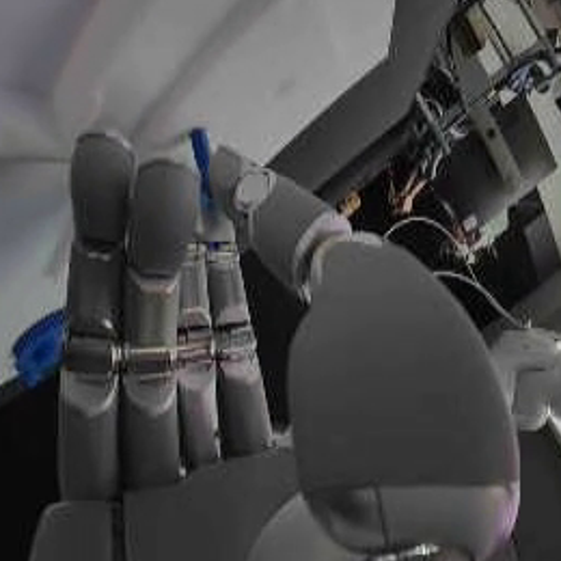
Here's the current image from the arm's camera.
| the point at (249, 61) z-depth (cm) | 12 |
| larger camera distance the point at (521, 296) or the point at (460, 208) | point at (521, 296) |
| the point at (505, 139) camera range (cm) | 92 |
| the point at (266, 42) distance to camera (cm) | 11 |
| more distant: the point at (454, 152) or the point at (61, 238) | point at (454, 152) |
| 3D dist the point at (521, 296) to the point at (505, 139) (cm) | 274 |
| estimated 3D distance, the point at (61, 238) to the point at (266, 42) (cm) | 13 |
